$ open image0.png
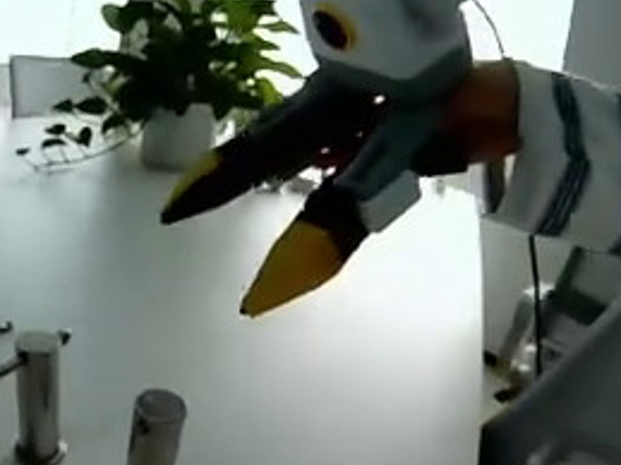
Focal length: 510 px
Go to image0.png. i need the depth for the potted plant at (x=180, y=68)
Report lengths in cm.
82.7 centimeters
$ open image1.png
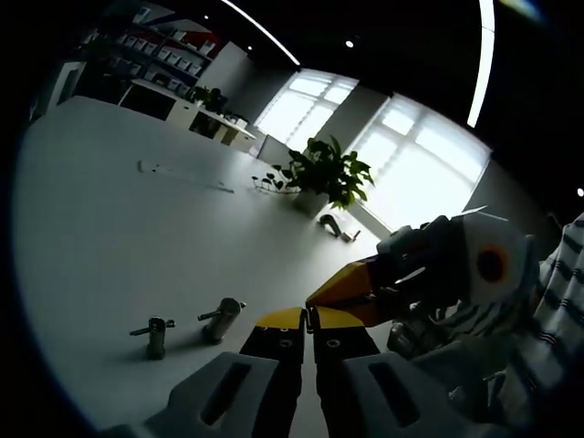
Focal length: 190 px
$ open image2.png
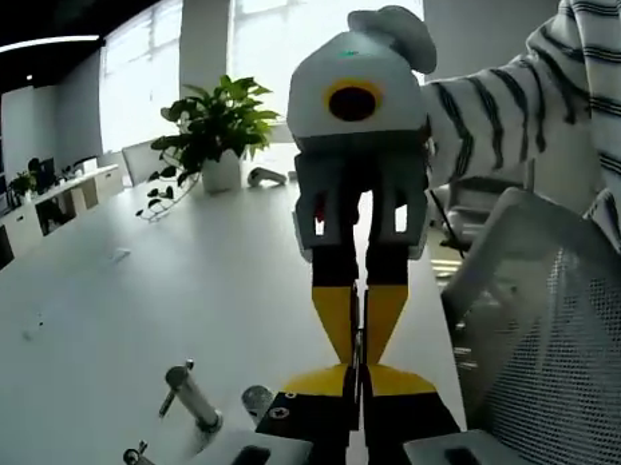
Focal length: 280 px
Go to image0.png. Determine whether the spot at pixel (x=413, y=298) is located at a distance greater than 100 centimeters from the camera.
no
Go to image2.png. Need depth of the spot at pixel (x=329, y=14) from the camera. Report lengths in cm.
190.5 centimeters
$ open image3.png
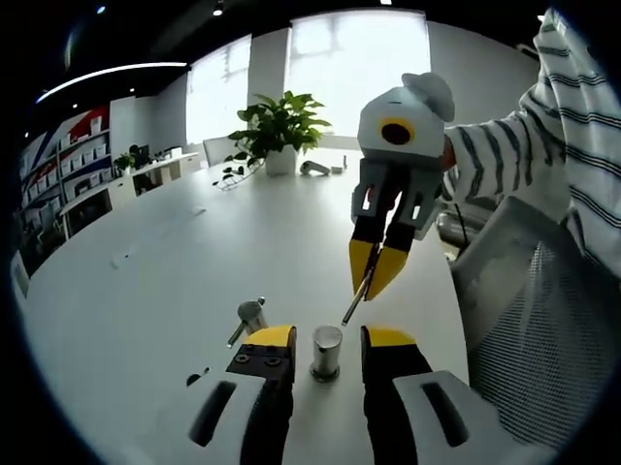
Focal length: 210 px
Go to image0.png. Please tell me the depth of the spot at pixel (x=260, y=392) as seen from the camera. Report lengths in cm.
30.4 centimeters
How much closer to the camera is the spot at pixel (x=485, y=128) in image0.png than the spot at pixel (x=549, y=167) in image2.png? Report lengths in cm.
148.2 centimeters
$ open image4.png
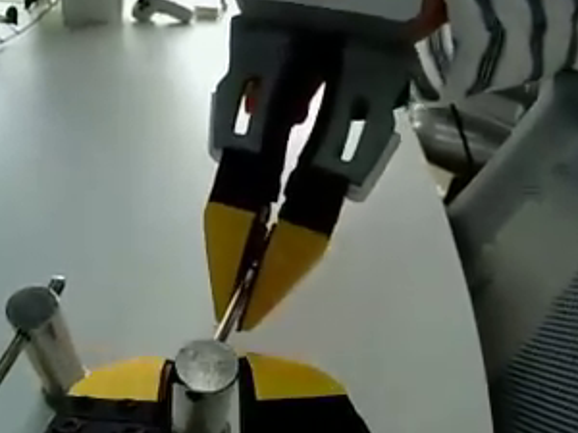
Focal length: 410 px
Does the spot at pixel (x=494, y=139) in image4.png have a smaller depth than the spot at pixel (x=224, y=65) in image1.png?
yes
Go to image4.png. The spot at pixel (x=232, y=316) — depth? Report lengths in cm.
15.2 centimeters
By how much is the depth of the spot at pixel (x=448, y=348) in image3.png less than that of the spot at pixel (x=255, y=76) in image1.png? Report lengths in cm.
405.1 centimeters
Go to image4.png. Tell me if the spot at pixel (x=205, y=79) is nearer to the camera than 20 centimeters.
no
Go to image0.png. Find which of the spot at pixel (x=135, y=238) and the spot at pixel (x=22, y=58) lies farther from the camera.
the spot at pixel (x=22, y=58)
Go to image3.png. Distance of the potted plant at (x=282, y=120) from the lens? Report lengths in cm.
70.0 centimeters
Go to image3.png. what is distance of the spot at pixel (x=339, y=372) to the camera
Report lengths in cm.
15.5 centimeters
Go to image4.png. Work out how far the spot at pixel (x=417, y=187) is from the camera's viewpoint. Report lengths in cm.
35.2 centimeters
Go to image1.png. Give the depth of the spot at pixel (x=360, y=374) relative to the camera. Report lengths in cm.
4.7 centimeters
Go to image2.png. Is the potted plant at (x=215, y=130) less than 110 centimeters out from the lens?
yes
